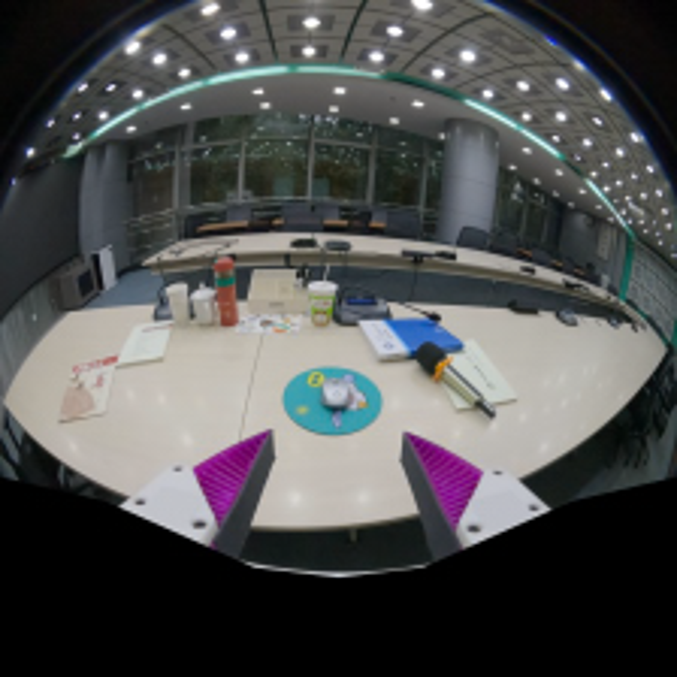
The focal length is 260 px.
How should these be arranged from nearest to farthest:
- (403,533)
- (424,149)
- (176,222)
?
(403,533), (176,222), (424,149)

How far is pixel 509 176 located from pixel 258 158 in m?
6.219

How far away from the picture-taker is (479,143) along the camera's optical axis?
2920mm

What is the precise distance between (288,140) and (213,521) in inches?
224.53

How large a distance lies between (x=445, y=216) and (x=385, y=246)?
246.3cm

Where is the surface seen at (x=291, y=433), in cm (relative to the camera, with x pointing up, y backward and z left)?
(-18.7, -48.8, 9.2)

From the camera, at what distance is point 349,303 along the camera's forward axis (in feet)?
3.046

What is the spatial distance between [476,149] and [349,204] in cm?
290.6

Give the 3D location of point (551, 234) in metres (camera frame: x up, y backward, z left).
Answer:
(3.419, -5.991, -7.028)

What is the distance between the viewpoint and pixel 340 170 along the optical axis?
184.06 inches

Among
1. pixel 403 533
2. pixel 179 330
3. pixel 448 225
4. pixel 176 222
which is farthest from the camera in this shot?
pixel 176 222

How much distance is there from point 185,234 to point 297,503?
16.442ft

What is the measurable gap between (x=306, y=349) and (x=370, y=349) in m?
0.184

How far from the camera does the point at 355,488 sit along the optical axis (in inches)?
15.43

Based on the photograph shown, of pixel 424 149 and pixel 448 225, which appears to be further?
pixel 424 149

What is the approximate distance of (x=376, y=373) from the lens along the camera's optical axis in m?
0.677

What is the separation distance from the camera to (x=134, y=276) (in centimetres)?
360.1

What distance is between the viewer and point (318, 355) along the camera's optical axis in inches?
28.75

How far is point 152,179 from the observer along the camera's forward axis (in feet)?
11.525

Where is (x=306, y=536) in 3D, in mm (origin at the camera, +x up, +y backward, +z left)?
(-830, -864, 135)

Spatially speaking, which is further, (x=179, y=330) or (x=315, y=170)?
(x=315, y=170)

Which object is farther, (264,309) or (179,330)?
(264,309)

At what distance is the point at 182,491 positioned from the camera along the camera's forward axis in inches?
3.04
